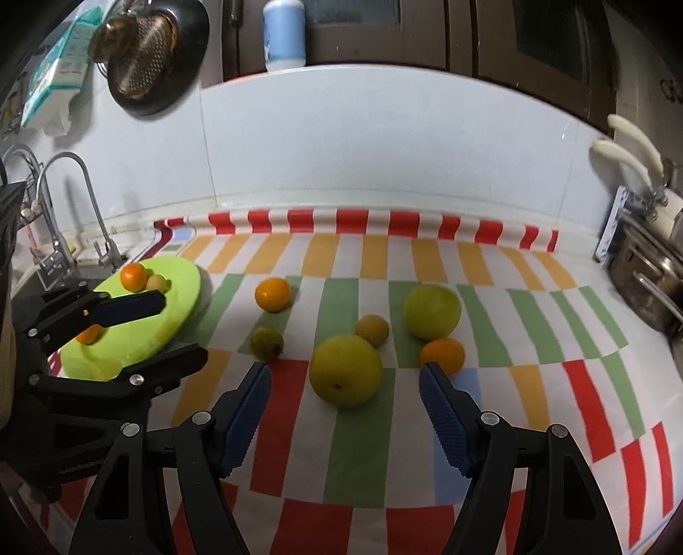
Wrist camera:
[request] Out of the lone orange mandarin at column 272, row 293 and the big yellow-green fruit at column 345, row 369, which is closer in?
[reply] big yellow-green fruit
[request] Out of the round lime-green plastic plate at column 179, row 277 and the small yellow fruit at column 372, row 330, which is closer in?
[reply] small yellow fruit
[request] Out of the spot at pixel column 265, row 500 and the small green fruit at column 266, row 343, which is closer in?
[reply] spot at pixel column 265, row 500
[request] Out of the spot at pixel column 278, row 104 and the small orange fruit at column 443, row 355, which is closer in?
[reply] small orange fruit at column 443, row 355
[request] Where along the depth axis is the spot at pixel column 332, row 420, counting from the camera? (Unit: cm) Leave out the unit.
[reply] 16.9
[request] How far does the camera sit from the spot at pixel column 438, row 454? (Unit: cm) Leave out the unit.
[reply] 14.5
